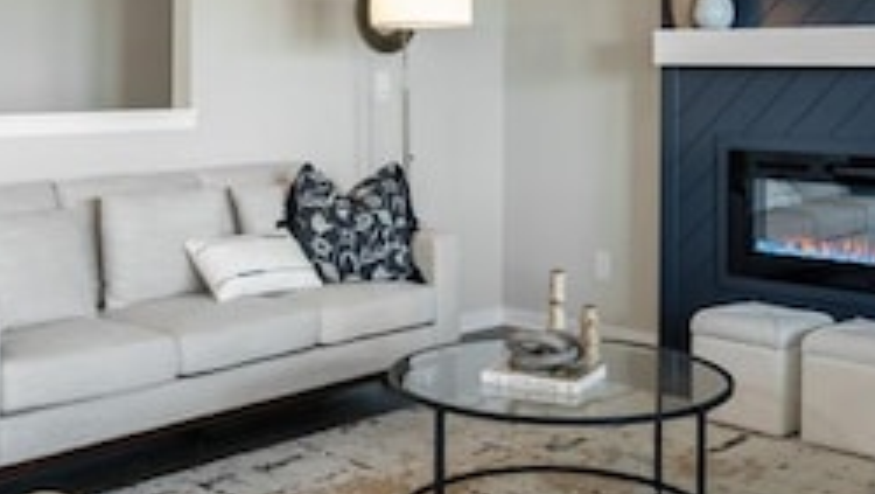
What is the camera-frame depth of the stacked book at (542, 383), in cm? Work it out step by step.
Edge pixels: (480, 386), (603, 383)
Real span across the line of sight ≈ 31.3 cm
Apparent span = √((603 - 480)² + (386 - 383)²) = 123 px
Focal length ≈ 1330 px
Depth = focal length · real span / apparent span = 1330 · 31.3 / 123 = 338.4 cm
